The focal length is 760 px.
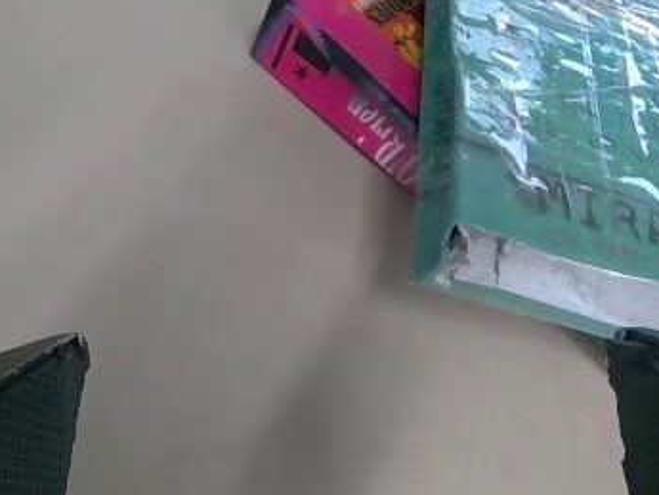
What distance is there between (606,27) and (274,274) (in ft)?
0.399

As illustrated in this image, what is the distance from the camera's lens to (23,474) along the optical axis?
0.075m

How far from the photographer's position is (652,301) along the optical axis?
0.179 metres

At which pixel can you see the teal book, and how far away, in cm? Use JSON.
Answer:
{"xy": [650, 77], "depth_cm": 21.8}

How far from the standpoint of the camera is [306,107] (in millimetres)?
235

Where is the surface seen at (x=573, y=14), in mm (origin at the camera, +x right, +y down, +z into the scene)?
(70, -67, 223)

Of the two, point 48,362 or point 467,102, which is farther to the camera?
point 467,102

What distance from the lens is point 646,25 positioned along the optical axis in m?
0.233

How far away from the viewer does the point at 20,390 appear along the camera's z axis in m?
0.076

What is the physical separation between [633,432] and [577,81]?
0.132 metres

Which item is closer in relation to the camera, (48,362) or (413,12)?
(48,362)

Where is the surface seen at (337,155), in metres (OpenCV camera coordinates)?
(0.002, -0.027, 0.227)

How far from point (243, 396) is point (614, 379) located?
0.294 feet

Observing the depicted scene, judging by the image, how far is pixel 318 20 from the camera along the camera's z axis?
8.70 inches

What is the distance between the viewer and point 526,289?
0.175m

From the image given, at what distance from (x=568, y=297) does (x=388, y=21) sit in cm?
10.2

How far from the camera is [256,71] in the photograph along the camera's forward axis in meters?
0.238

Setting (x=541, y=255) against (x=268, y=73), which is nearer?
(x=541, y=255)
